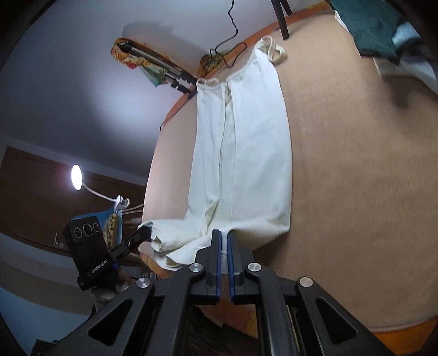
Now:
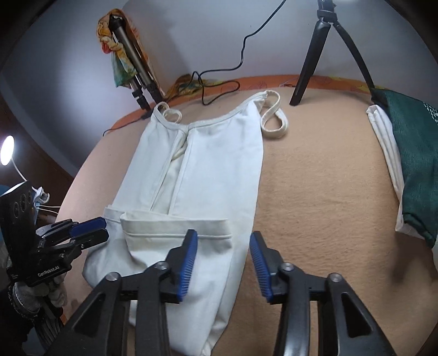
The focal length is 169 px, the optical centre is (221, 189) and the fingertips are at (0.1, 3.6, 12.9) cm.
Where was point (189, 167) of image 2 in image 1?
[238, 102]
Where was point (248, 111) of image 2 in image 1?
[256, 54]
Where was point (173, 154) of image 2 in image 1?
[225, 101]
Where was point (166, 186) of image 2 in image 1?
[228, 121]
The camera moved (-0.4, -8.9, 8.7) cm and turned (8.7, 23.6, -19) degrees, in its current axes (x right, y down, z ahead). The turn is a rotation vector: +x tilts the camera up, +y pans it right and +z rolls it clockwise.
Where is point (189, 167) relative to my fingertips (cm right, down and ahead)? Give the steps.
Match in image 1: (238, 102)
Lens distortion: too large to triangulate
Depth ≈ 20.5 cm
Right of the camera = (x − centre x) × depth ÷ focal length = (189 − 221) × 20.5 ÷ 169 = -3.9 cm
Down from the camera = (y − centre y) × depth ÷ focal length = (167 − 189) × 20.5 ÷ 169 = -2.7 cm
From the fingertips = (right, down, depth) − fingertips = (-3.9, -2.7, 20.5) − (0.1, 3.6, 12.9) = (-4.0, -6.3, 7.6) cm
Between the fingers? no
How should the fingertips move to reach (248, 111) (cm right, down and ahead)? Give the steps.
Match in image 1: (256, 54)
Lens distortion: too large to triangulate
Depth ≈ 20.0 cm
Right of the camera ≈ 3.5 cm
Down from the camera ≈ -10.1 cm
From the fingertips = (right, down, depth) − fingertips = (3.5, -10.1, 20.0) − (0.1, 3.6, 12.9) = (3.4, -13.7, 7.1) cm
Between the fingers? no
